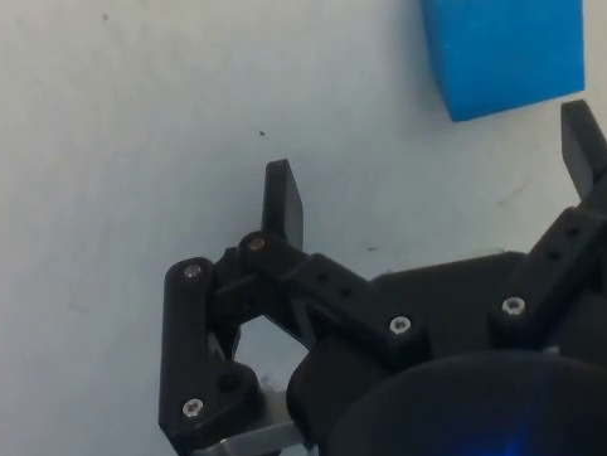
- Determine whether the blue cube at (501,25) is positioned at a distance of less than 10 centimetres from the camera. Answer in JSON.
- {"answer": false}
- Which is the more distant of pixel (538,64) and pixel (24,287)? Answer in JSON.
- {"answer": "pixel (24,287)"}
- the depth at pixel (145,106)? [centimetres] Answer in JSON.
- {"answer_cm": 33.6}
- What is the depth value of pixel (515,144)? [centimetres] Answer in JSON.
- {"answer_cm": 35.2}
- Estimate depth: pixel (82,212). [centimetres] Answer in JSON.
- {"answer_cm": 36.5}
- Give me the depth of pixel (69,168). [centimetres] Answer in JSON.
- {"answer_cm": 35.2}
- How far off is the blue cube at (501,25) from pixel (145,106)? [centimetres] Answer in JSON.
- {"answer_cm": 15.4}
